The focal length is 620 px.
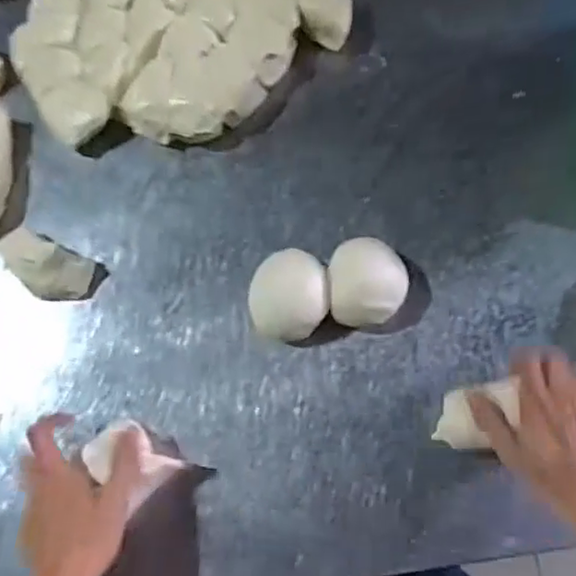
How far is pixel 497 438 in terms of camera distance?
0.496 meters

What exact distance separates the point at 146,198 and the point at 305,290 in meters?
0.195

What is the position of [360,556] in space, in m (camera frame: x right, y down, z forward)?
(0.064, 0.235, 0.525)

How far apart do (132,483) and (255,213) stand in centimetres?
27.9

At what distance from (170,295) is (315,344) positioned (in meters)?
0.146

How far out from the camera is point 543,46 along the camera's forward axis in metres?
0.627

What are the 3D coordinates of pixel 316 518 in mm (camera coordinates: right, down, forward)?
(26, 206, 537)

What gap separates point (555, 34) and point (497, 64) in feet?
0.203

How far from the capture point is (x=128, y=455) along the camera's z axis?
1.644ft

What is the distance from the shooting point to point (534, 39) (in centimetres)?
62.8

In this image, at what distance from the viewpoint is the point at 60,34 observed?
0.634 metres

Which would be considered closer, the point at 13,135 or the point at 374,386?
the point at 374,386

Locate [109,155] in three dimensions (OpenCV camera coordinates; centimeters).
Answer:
(-17.7, -13.0, 62.4)

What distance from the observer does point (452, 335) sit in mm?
571

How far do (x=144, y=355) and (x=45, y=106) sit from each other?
0.268m

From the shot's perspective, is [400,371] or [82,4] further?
[82,4]

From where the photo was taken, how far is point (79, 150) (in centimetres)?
61.8

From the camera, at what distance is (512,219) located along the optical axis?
604mm

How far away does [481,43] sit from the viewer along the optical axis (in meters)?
0.637

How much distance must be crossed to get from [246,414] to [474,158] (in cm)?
33.6

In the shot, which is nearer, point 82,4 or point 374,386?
point 374,386
